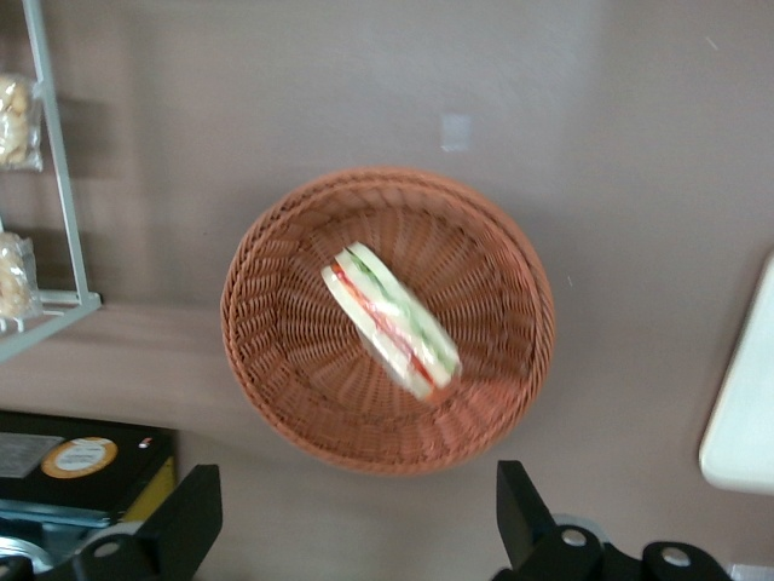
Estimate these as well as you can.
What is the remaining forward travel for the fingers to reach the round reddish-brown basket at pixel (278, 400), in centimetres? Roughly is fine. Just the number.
29
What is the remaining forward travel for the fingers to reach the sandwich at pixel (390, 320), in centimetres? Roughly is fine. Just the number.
21
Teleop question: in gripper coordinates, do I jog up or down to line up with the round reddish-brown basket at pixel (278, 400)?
down
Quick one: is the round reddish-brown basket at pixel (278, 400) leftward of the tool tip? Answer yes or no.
Yes.
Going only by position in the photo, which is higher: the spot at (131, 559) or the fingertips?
The fingertips.
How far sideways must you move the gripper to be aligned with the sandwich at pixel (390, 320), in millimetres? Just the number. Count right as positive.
+13
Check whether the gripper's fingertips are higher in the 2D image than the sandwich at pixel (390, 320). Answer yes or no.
No.
